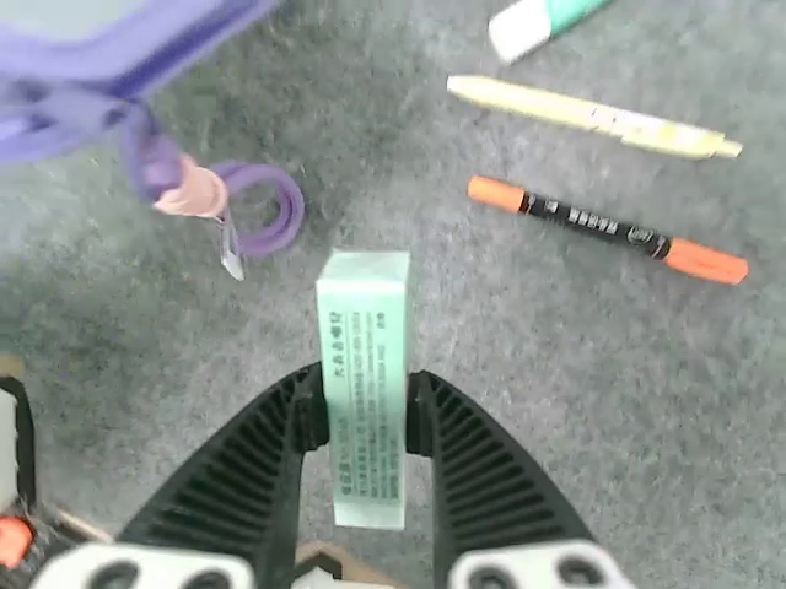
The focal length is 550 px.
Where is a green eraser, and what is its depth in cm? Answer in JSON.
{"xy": [365, 356], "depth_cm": 11.4}
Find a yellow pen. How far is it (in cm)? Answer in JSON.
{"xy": [590, 117], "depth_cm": 27.2}
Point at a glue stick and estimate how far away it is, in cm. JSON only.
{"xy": [540, 19], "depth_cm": 26.0}
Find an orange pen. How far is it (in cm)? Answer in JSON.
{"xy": [608, 226], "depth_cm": 27.0}
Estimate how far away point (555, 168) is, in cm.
27.8
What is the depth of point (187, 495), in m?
0.09
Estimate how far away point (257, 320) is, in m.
0.27
